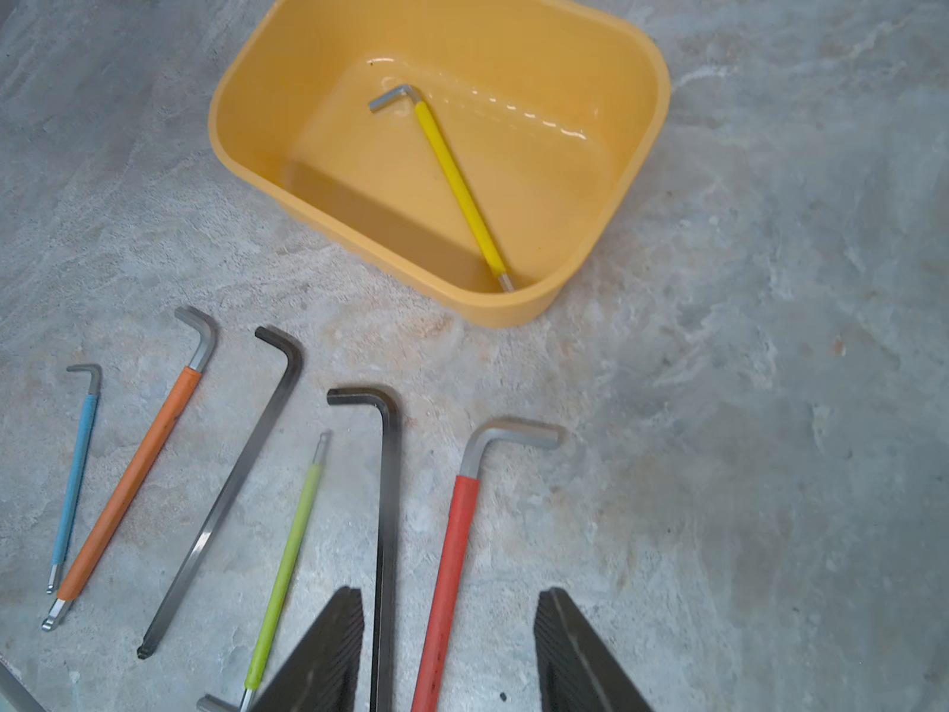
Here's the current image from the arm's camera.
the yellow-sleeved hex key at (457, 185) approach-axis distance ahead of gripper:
23.5 cm.
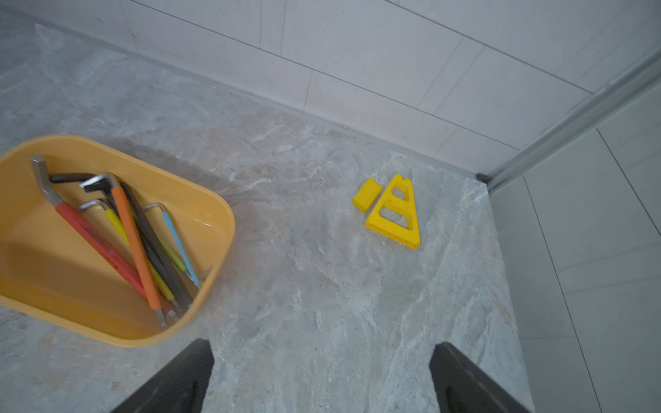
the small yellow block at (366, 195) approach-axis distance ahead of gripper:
32.7 cm.
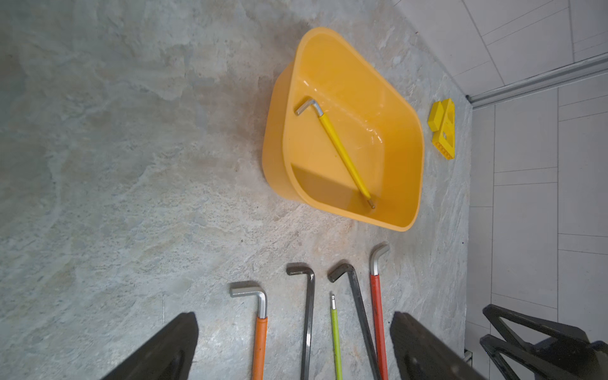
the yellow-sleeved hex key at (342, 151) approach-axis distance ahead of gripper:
22.4 cm.
